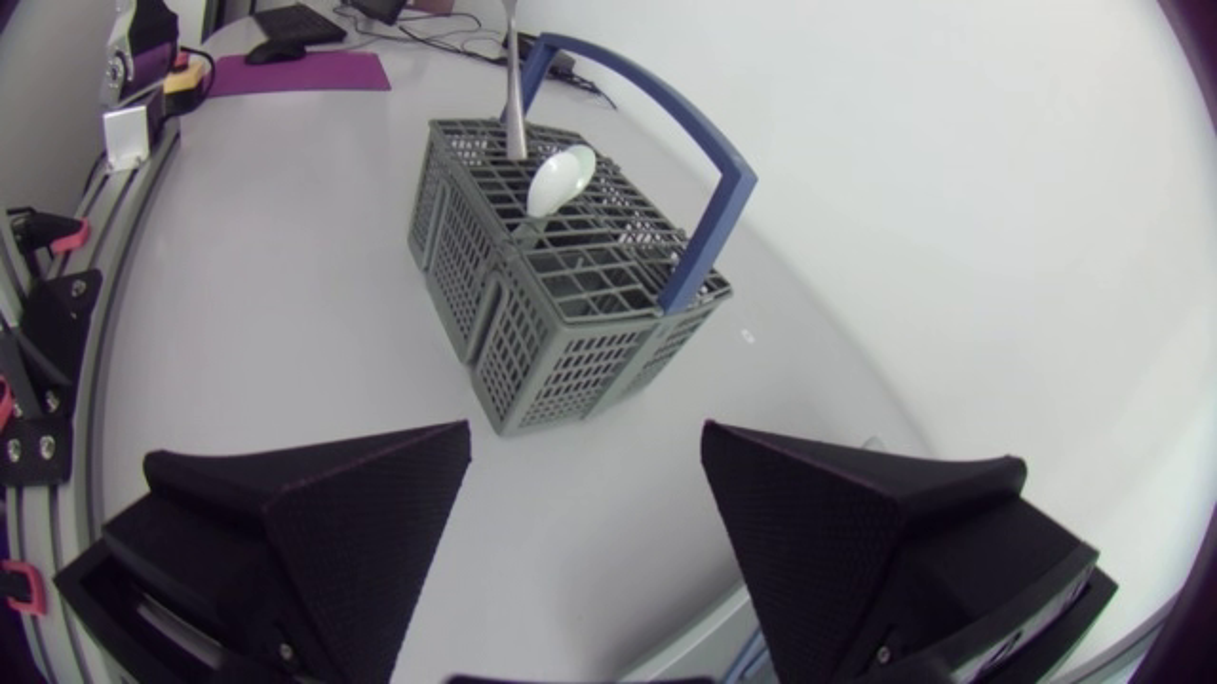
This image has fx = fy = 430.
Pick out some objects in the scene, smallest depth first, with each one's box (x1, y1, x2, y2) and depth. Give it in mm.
gray cutlery basket: [409, 120, 732, 435]; 199 mm
white spoon: [527, 144, 597, 218]; 228 mm
black computer mouse: [245, 40, 306, 65]; 502 mm
purple mouse pad: [209, 51, 390, 97]; 596 mm
black keyboard: [253, 4, 346, 46]; 655 mm

